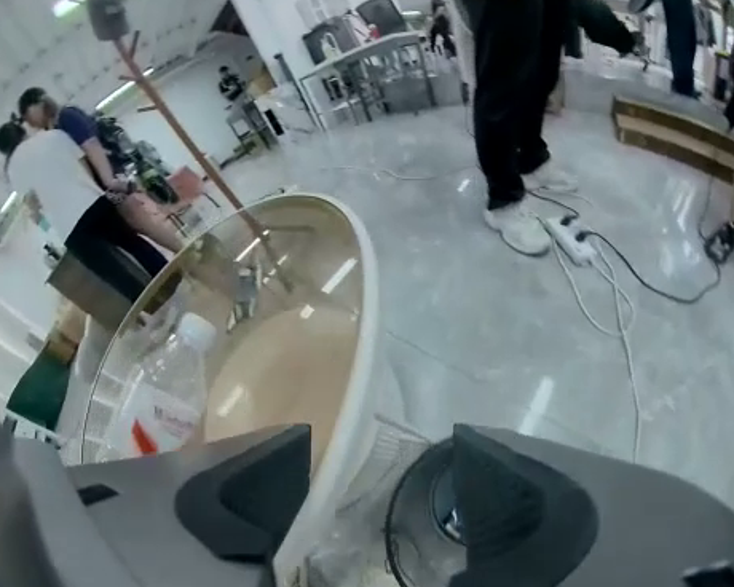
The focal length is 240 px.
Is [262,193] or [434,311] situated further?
[262,193]

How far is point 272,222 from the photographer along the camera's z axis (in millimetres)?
416

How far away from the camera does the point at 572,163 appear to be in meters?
0.856

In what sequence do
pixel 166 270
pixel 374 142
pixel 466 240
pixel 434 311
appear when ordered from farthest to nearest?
pixel 374 142 → pixel 466 240 → pixel 434 311 → pixel 166 270

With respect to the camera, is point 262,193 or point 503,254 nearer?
point 503,254

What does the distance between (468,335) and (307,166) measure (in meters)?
2.069

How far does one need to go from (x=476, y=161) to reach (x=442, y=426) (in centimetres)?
124.9

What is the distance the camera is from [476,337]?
0.576m

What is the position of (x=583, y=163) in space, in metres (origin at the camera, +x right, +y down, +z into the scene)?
(1.043, -0.655, 0.832)

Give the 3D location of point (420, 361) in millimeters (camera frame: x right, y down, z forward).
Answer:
(139, 177, 599)

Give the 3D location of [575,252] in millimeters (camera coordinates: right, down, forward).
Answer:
(616, -128, 564)

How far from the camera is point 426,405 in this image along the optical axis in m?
0.523

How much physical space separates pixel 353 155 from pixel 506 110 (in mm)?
1496

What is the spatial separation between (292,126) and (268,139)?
100.1 cm

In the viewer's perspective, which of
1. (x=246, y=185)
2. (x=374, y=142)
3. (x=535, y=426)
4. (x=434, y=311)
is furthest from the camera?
(x=246, y=185)

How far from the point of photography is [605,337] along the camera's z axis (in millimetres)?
427

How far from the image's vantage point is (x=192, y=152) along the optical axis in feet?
2.251

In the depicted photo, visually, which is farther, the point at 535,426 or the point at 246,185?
the point at 246,185

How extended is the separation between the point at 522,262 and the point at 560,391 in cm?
40.0

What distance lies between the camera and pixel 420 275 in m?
0.773

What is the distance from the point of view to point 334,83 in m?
2.610

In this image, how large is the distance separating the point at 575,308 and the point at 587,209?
48.2cm

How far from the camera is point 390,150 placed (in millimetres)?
1567
